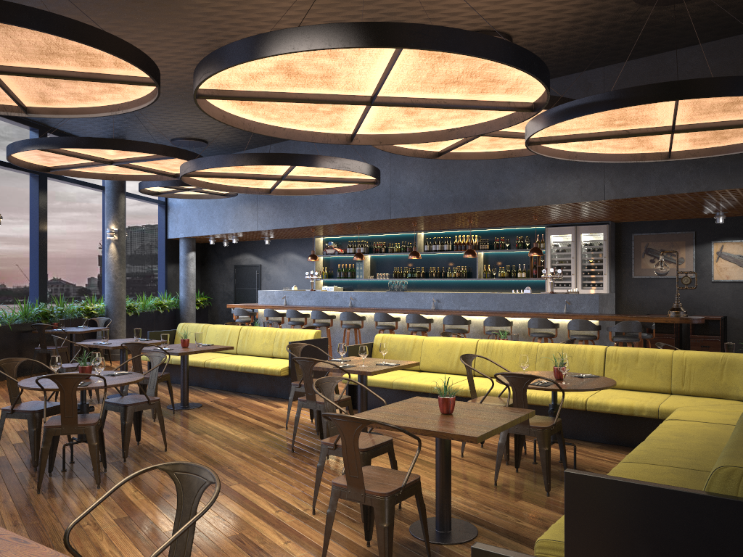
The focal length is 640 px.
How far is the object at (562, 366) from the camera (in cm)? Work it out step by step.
Opposite edges: (562, 352), (564, 377)
Real span ≈ 22.8 cm
Apparent span = sqrt((564 - 562)^2 + (377 - 352)^2) = 25 px
Depth = focal length * real span / apparent span = 640 * 22.8 / 25 = 583.7 cm
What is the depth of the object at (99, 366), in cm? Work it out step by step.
Opposite edges: (99, 353), (97, 375)
Real span ≈ 18.4 cm
Apparent span = sqrt((99 - 97)^2 + (375 - 353)^2) = 22 px
Depth = focal length * real span / apparent span = 640 * 18.4 / 22 = 535.3 cm
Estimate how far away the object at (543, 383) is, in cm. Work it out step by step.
Opposite edges: (531, 382), (554, 383)
Real span ≈ 18.8 cm
Apparent span = sqrt((554 - 531)^2 + (383 - 382)^2) = 23 px
Depth = focal length * real span / apparent span = 640 * 18.8 / 23 = 523.1 cm
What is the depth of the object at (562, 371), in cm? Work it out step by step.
Opposite edges: (564, 355), (564, 383)
Real span ≈ 23.8 cm
Apparent span = 383 - 355 = 28 px
Depth = focal length * real span / apparent span = 640 * 23.8 / 28 = 544.0 cm
